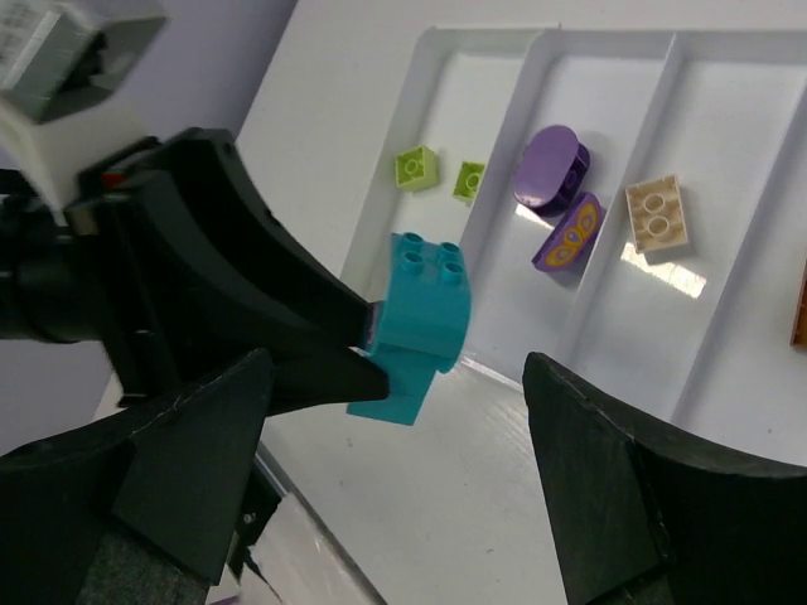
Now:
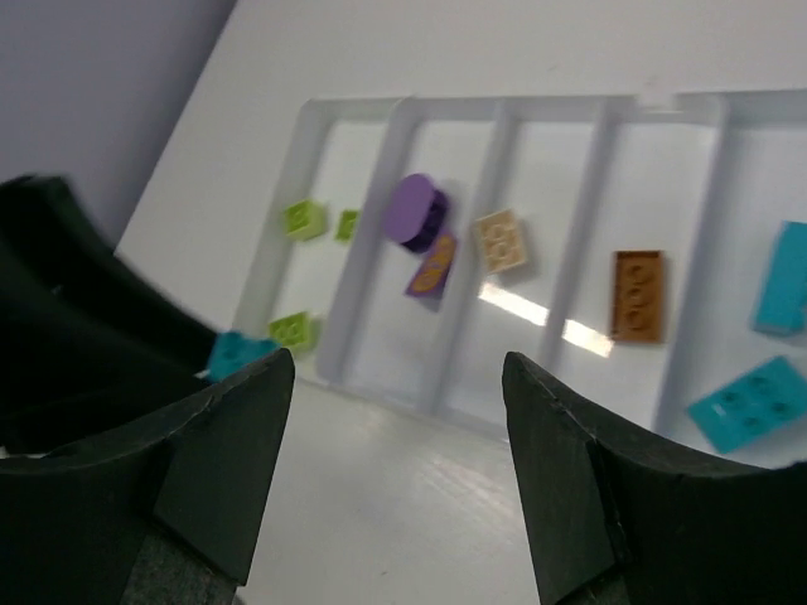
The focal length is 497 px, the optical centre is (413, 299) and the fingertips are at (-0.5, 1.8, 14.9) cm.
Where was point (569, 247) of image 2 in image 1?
[745, 228]
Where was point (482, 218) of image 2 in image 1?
[636, 185]
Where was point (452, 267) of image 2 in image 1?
[592, 240]
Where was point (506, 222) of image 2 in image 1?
[666, 191]
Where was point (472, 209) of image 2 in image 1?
[623, 172]
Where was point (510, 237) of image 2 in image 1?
[669, 210]
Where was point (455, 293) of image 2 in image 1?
[595, 270]
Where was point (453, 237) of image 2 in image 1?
[597, 205]
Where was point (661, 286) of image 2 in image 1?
out of view
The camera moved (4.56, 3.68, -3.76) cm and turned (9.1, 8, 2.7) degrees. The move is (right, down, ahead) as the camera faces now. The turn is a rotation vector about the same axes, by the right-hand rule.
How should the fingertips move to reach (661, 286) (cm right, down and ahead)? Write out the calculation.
In image 1: out of view, so can't triangulate
Depth ≈ 33.1 cm
Right of the camera ≈ 16.7 cm
Down from the camera ≈ -0.9 cm
Offset = (right, down, depth) − fingertips = (16.7, -0.9, 33.1) − (-0.5, 1.8, 14.9) = (17.2, -2.7, 18.2) cm
If I closed now, would that point be between the fingertips? no
